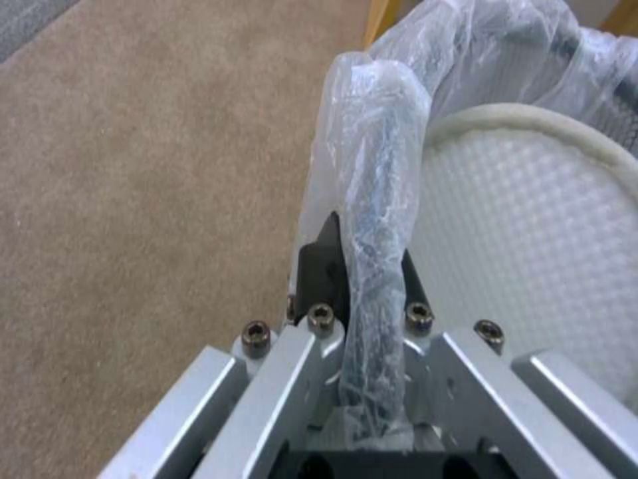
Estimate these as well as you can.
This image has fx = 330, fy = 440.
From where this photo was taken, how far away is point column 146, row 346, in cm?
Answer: 38.5 centimeters
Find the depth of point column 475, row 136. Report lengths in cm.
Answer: 17.7 centimeters
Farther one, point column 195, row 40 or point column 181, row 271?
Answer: Point column 195, row 40
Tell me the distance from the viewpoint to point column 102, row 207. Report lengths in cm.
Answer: 44.0 centimeters
